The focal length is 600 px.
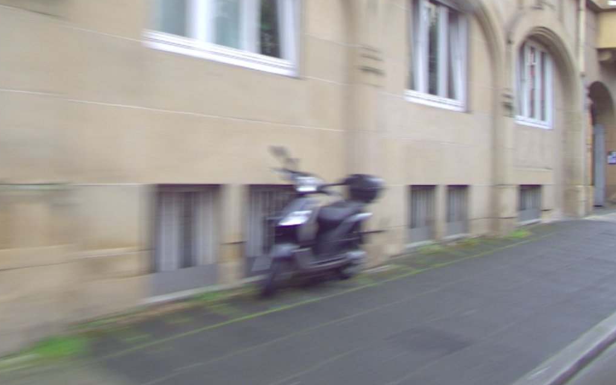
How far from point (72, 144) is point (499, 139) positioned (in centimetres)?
813

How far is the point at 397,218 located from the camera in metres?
8.20

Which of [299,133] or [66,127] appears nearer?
[66,127]

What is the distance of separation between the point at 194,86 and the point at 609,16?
1382 centimetres

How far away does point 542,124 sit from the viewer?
456 inches

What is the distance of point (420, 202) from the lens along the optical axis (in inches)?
367

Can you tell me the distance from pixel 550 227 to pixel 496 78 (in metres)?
2.97

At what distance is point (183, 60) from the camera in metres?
5.18

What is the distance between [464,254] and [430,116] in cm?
191

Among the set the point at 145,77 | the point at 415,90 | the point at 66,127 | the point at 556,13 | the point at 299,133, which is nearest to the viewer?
the point at 66,127

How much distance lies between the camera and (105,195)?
4.56 meters

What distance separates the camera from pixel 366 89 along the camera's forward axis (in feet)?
23.8

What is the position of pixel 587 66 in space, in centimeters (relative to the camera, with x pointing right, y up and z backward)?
(648, 289, -1496)

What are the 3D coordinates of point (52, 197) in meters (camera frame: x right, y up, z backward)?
(-1.79, -0.04, -4.01)

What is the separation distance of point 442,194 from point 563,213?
19.7 feet

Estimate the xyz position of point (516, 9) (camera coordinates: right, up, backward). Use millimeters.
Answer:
(3745, 3218, -11392)

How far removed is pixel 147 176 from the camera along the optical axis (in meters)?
4.90

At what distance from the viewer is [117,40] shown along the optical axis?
4619 mm

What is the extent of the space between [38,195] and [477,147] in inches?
307

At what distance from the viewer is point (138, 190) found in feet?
15.8

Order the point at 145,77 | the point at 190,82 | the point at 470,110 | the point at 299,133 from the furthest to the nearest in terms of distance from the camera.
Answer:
the point at 470,110
the point at 299,133
the point at 190,82
the point at 145,77

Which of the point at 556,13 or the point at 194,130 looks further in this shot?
the point at 556,13

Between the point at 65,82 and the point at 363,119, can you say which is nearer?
the point at 65,82
